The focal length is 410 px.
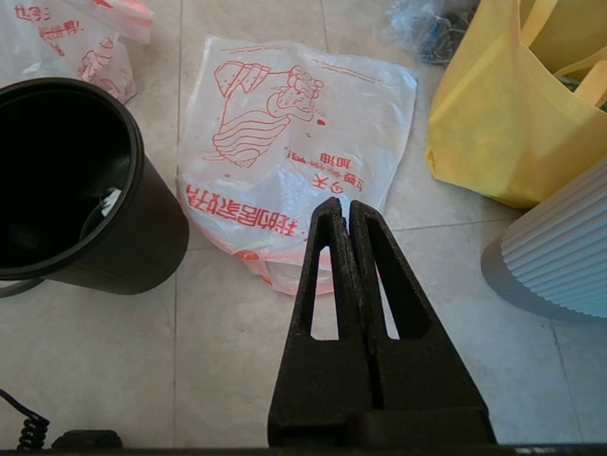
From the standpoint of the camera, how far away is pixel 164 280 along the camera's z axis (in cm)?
65.8

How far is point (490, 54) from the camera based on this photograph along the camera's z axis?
0.507m

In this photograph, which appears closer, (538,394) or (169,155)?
(538,394)

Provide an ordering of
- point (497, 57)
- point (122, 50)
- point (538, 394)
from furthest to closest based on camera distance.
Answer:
point (122, 50)
point (538, 394)
point (497, 57)

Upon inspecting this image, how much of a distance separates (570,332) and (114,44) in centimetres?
86.6

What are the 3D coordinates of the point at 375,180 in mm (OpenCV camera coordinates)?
(114, -74, 642)

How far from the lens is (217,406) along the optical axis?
598 mm

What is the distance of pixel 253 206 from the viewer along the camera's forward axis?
22.23 inches

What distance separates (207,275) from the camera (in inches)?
25.99

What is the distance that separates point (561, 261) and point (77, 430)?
0.644 m

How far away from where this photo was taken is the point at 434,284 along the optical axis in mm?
635

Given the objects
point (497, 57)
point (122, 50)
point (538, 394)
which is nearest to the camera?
point (497, 57)

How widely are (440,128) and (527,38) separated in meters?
0.204

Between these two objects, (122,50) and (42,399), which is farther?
(122,50)

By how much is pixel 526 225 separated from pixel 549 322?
222mm

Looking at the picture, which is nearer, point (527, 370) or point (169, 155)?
point (527, 370)

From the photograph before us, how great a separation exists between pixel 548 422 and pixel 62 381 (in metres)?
0.723

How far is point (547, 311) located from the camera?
23.05 inches

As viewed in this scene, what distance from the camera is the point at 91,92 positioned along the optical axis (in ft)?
1.592

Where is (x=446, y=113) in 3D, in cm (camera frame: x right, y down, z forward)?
(22.0, -17.6, 61.7)

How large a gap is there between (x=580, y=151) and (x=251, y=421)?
1.797 feet

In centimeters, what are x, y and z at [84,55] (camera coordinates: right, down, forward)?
(-35.1, -27.6, 65.7)

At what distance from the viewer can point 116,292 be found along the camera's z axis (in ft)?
2.031
